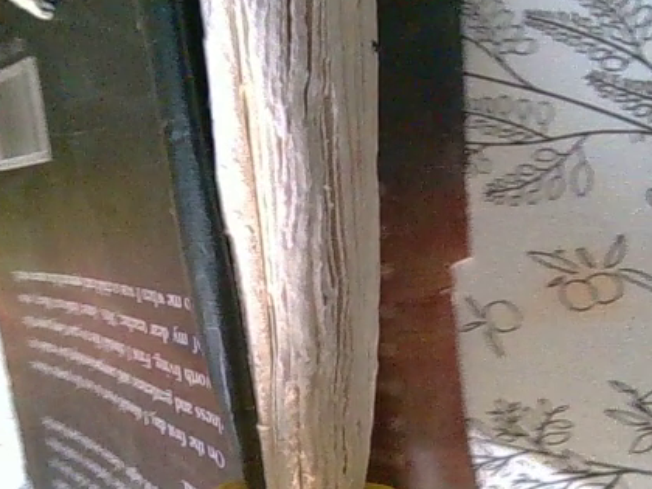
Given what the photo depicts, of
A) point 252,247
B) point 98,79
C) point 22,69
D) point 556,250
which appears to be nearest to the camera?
point 252,247

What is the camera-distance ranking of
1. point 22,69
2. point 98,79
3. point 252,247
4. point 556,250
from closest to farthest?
1. point 252,247
2. point 556,250
3. point 98,79
4. point 22,69

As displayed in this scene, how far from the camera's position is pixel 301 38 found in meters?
0.075

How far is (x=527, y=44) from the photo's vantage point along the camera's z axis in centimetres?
9.5

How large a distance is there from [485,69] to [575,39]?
0.014m

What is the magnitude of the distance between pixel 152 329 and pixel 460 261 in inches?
2.48

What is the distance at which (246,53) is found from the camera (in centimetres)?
7.4

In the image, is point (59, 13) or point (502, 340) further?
point (59, 13)

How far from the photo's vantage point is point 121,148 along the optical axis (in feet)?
0.395

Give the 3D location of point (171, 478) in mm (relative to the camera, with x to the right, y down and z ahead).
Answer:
(-34, 52, 129)

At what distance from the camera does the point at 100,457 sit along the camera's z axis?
0.149m

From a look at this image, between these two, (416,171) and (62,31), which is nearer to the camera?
(416,171)

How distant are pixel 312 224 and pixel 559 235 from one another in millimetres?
43

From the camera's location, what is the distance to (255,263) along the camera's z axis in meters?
0.076

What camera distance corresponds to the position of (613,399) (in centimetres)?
9.6

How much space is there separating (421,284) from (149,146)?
0.057 m

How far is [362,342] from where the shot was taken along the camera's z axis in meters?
0.084

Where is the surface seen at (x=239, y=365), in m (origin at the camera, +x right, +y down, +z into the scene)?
(-0.012, 0.016, 0.080)

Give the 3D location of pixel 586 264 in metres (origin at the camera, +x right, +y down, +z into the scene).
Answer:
(0.040, 0.003, 0.096)

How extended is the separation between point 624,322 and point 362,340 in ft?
0.137

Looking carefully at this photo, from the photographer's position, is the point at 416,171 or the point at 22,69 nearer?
the point at 416,171

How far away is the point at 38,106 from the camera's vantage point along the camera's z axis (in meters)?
0.142

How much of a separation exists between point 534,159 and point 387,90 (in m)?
0.028
